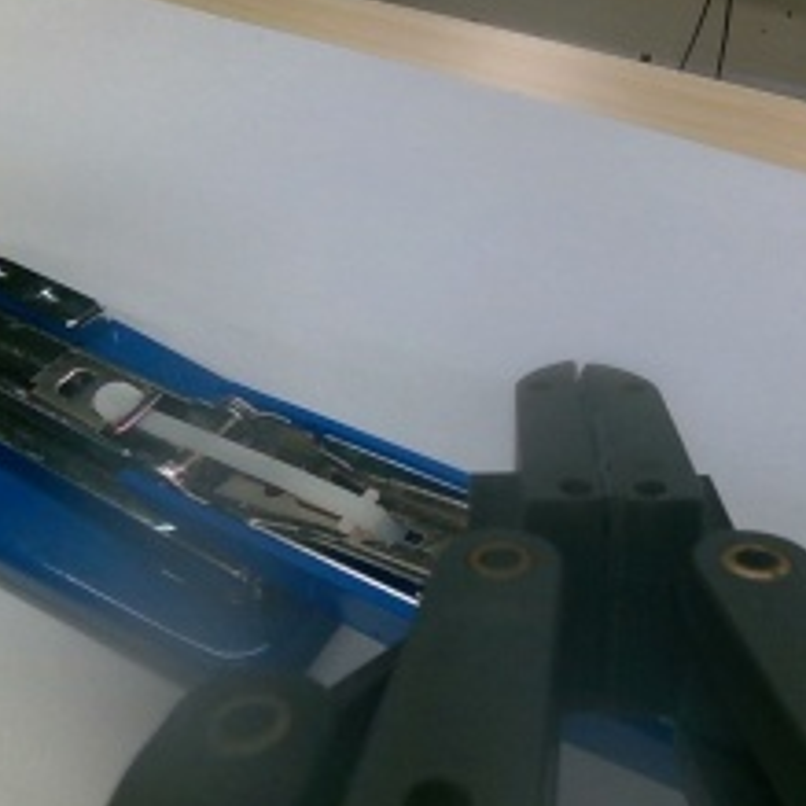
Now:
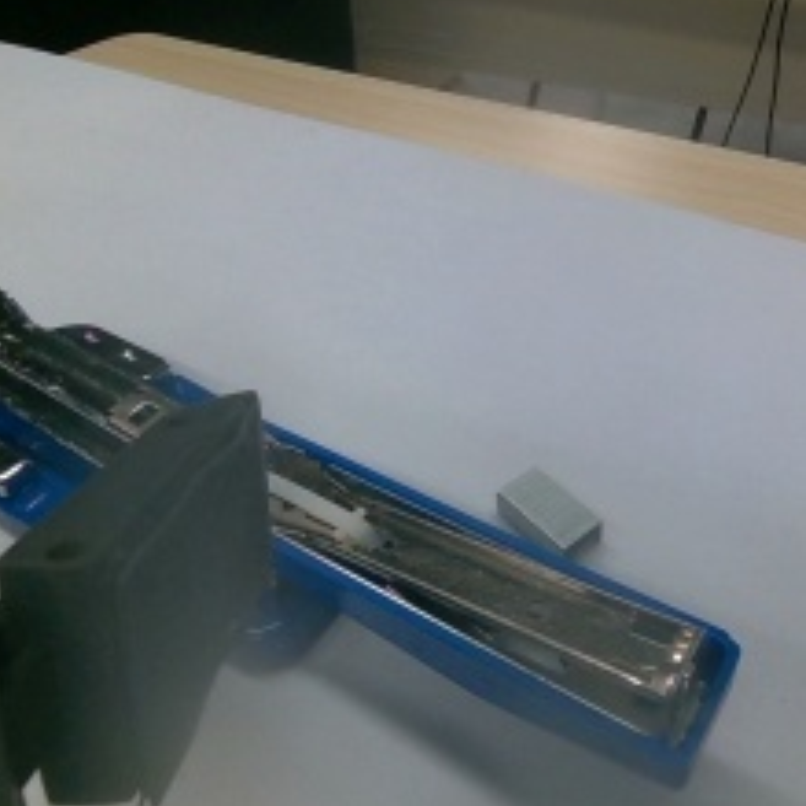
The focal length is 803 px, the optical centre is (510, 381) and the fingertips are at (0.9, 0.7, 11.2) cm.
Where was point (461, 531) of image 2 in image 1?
[509, 513]
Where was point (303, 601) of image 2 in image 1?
[301, 616]
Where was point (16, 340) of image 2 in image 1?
out of view
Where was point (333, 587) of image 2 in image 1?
[335, 591]
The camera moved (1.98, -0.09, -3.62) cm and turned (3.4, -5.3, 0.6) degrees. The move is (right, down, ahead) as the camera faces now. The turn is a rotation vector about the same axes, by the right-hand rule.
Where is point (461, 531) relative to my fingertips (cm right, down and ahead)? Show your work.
Match in image 1: (509, 513)
Lens distortion: small
With the camera's turn undone = (509, 513) rotated by (-3.4, 5.3, -0.6) degrees = (586, 563)
Parallax in x = 586 - 461 = 125 px
Pixels from centre = 586 - 510 = 76 px
Depth = (focal length * move right - pixels from centre * move ahead) / parallax = (803 * 1.98 - 76 * (-3.62)) / 125 = (1589.94 - (-275.12)) / 125 = 1865.06 / 125 = 14.9 cm
Right of the camera = (x - centre x) * depth / focal length = (461 - 510) * 14.9 / 803 = -0.9 cm
Down from the camera = (y - centre y) * depth / focal length = (531 - 381) * 14.9 / 803 = 2.8 cm
Offset = (right, down, depth) - fingertips = (-0.9, 2.8, 14.9) - (0.9, 0.7, 11.2) = (-1.8, 2.1, 3.7) cm
Is that point where the fingertips would close? no
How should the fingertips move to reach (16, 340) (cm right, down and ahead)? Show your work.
Match in image 1: out of view, so can't triangulate
Estimated depth: about 20.3 cm
Right of the camera = (x - centre x) * depth / focal length = (16 - 510) * 20.3 / 803 = -12.5 cm
Down from the camera = (y - centre y) * depth / focal length = (340 - 381) * 20.3 / 803 = -1.0 cm
Offset = (right, down, depth) - fingertips = (-12.5, -1.0, 20.3) - (0.9, 0.7, 11.2) = (-13.4, -1.7, 9.1) cm
Is that point where the fingertips would close? no
